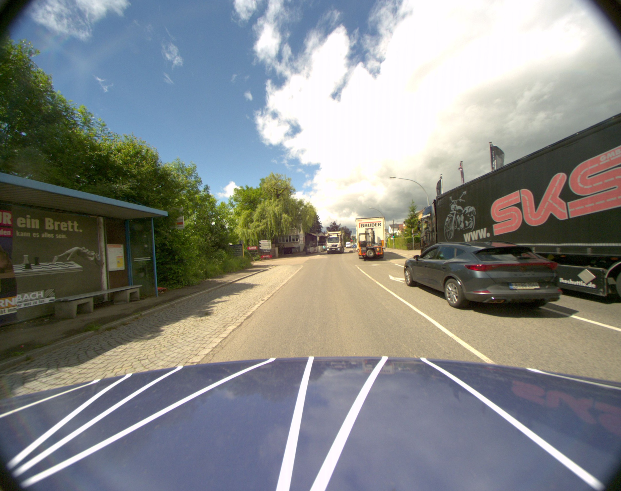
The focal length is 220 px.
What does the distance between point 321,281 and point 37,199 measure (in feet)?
28.3

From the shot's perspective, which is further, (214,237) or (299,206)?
(299,206)

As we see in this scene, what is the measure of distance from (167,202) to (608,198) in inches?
470

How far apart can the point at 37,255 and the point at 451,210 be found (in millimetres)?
14349

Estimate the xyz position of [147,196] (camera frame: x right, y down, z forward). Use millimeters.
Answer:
(-5878, -1851, 7817)

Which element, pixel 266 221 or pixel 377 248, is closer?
pixel 377 248

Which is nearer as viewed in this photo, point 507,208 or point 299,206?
point 507,208

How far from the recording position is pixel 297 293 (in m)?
7.72

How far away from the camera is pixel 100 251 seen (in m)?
6.53

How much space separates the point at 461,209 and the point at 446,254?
550cm

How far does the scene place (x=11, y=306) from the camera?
4.64 metres

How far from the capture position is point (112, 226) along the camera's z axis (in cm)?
695

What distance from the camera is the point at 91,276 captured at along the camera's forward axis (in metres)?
6.25

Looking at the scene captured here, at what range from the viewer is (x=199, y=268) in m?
12.0

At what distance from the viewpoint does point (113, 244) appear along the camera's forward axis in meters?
6.94

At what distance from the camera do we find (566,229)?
18.0 ft

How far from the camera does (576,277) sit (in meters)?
3.61

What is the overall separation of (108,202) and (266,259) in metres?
28.0

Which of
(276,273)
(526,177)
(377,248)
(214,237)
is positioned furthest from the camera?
(377,248)

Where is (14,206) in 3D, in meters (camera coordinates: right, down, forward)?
(-5.95, -0.83, 4.36)

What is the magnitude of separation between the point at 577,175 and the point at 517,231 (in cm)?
216

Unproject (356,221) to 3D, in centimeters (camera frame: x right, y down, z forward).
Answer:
(401, -236, 1962)

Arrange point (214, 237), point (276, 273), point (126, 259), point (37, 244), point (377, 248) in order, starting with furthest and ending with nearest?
point (377, 248) → point (214, 237) → point (276, 273) → point (126, 259) → point (37, 244)
